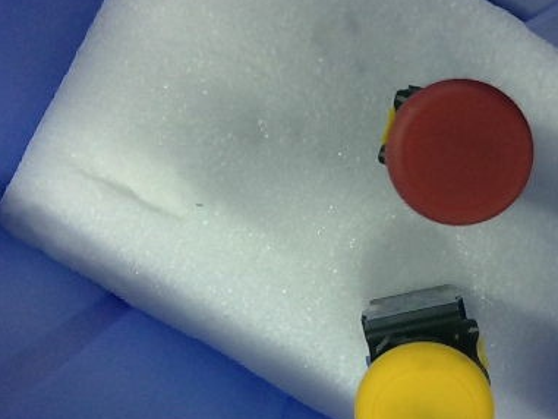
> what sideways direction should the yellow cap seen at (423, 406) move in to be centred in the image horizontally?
Left
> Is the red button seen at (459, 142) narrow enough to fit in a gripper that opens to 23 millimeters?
No
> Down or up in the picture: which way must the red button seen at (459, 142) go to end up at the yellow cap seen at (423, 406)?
Down
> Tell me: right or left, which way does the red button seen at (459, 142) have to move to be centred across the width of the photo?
Left
